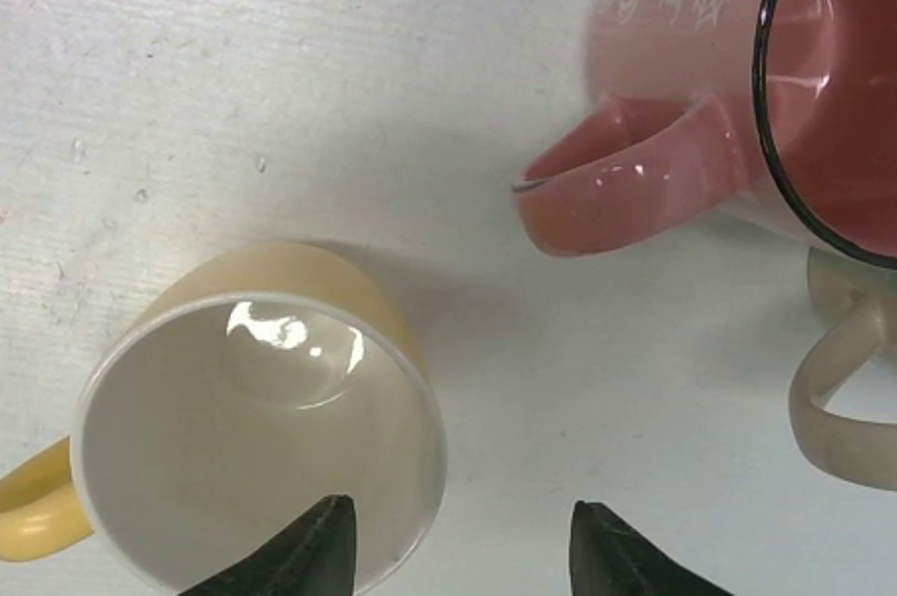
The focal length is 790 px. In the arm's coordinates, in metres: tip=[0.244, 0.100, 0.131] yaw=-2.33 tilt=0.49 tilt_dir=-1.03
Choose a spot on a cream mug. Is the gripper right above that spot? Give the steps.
Cream mug: pixel (267, 392)
Spot straight below the gripper: (445, 450)
Offset right in the picture ≈ -0.051 m
Offset up in the picture ≈ -0.022 m, ignoring height (the point only appears above the landing spot because of the viewpoint)
Picture right, in the arm's axes = (cos(yaw), sin(yaw)) = (cos(-2.33), sin(-2.33)) = (-0.688, -0.725)
Picture up, in the arm's axes = (-sin(yaw), cos(yaw)) = (0.725, -0.688)
Move = offset right × picture right + offset up × picture up = -0.051 × (-0.688, -0.725) + (-0.022) × (0.725, -0.688) = (0.019, 0.052) m
Goal = tip + move = (0.244, 0.100) + (0.019, 0.052) = (0.263, 0.152) m
Distance to move = √(0.019² + 0.052²) = 0.055 m
Lined up (within 0.02 m)? 0.055 ≥ 0.02, so no
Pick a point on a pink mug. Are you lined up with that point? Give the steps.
Pink mug: pixel (894, 104)
Spot straight below the gripper: (445, 450)
Offset right in the picture ≈ 0.131 m
Offset up in the picture ≈ 0.072 m
Picture right, in the arm's axes = (cos(yaw), sin(yaw)) = (cos(-2.33), sin(-2.33)) = (-0.688, -0.725)
Picture up, in the arm's axes = (-sin(yaw), cos(yaw)) = (0.725, -0.688)
Move = offset right × picture right + offset up × picture up = 0.131 × (-0.688, -0.725) + 0.072 × (0.725, -0.688) = (-0.038, -0.145) m
Goal = tip + move = (0.244, 0.100) + (-0.038, -0.145) = (0.206, -0.045) m
Distance to move = √((-0.038)² + (-0.145)²) = 0.150 m
Lined up (within 0.02 m)? 0.150 ≥ 0.02, so no
